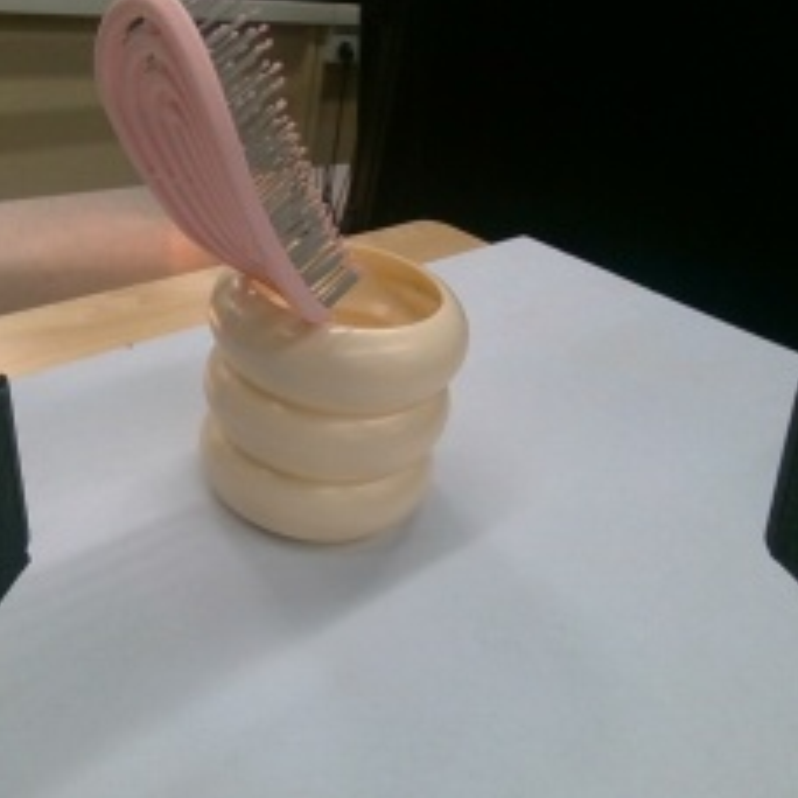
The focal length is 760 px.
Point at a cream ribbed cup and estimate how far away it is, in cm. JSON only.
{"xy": [327, 393], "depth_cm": 27.1}
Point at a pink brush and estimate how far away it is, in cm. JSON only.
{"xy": [187, 78], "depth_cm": 19.7}
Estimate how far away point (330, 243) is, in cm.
24.3
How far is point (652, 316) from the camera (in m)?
0.559
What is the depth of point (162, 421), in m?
0.373
